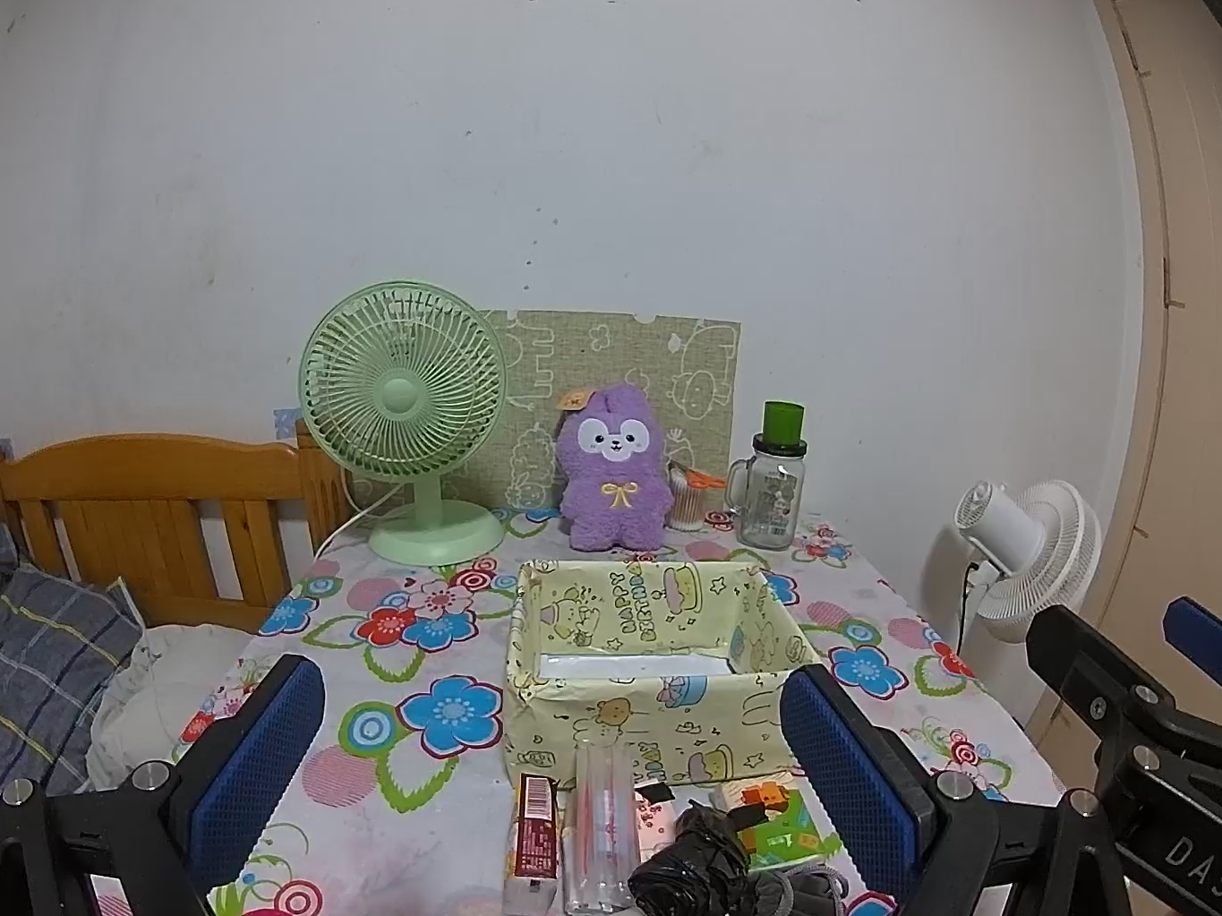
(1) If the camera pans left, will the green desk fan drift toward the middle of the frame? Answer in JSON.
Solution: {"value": "yes"}
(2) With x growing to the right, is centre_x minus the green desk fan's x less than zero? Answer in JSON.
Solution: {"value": "no"}
